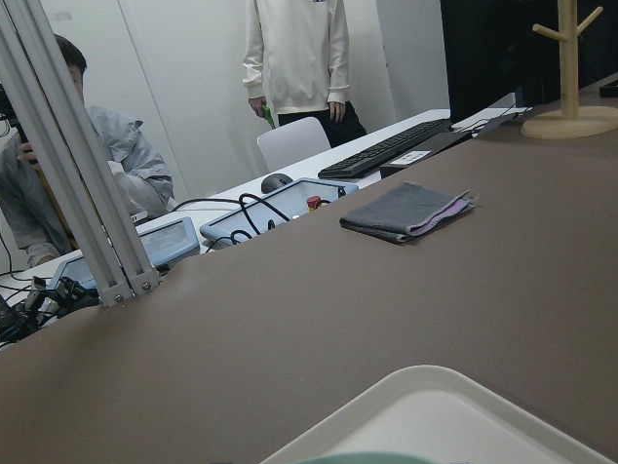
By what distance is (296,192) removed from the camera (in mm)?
1033

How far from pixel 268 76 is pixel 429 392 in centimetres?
204.5

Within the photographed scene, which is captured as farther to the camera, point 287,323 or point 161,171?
point 161,171

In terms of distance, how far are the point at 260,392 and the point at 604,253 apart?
311mm

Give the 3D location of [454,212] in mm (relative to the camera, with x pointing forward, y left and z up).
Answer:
(525, -169, 22)

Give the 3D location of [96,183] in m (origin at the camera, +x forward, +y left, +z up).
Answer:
(0.498, 0.234, 0.053)

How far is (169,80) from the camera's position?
238.3 centimetres

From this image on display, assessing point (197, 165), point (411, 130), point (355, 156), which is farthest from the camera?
point (197, 165)

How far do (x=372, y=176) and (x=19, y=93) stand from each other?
789mm

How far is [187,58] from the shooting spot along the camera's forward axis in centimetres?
240.0

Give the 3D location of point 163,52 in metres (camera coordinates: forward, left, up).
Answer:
(2.338, 0.749, 0.926)

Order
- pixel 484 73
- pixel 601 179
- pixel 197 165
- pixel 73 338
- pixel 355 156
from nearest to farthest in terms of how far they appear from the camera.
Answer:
1. pixel 73 338
2. pixel 601 179
3. pixel 484 73
4. pixel 355 156
5. pixel 197 165

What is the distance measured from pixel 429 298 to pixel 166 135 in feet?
7.52

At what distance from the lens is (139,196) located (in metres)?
1.32

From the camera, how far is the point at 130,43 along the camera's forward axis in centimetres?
225.9

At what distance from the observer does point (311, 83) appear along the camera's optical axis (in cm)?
211.8

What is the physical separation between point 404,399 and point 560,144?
21.44 inches

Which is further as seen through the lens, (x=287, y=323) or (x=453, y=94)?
(x=453, y=94)

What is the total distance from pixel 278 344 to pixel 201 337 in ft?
0.28

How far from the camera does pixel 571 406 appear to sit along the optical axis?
258 millimetres

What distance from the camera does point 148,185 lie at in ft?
4.42

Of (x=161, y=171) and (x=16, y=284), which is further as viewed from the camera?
(x=161, y=171)

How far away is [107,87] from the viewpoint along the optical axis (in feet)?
7.39
